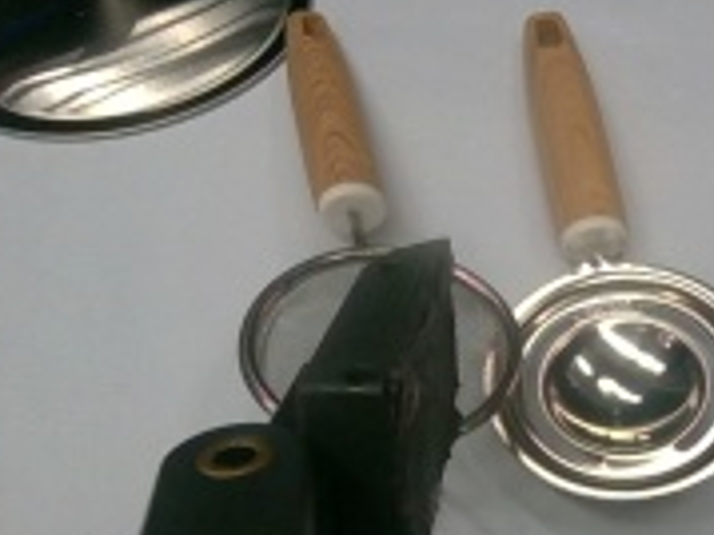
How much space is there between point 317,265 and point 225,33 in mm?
151

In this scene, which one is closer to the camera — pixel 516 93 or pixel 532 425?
pixel 532 425

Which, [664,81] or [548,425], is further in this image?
[664,81]

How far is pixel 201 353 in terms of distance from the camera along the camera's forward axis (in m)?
0.260

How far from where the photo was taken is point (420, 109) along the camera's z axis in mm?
316

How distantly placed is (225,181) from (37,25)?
12.0 cm

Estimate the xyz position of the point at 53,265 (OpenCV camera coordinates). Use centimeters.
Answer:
(-9.1, -0.1, 29.1)

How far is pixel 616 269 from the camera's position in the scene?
0.238 metres

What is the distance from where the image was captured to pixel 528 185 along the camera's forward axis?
284 millimetres

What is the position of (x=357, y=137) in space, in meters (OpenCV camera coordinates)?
(0.001, -0.040, 0.274)

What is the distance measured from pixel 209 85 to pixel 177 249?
3.02 inches

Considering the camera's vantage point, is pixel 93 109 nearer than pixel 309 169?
No

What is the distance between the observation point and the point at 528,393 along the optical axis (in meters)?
0.220

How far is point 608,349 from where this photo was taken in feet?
0.725

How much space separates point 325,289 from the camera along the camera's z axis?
0.239 metres

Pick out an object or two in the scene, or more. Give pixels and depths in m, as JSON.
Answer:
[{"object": "shiny strainer", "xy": [636, 377], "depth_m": 0.214}]

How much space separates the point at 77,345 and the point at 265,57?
0.133 metres

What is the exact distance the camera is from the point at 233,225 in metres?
0.291
